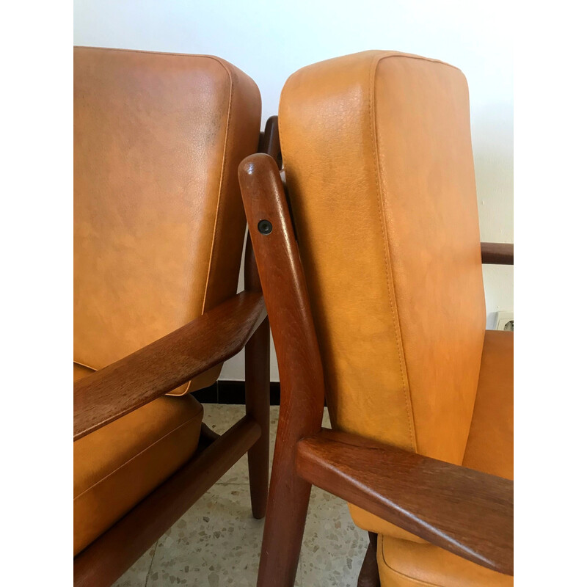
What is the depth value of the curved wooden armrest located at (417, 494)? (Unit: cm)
61.1cm
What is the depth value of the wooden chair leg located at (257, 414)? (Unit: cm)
110.6cm
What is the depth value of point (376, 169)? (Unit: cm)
60.1cm
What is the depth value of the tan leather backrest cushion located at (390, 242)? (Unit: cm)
61.6cm
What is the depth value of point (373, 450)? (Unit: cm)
66.8cm
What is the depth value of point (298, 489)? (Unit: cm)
72.3cm
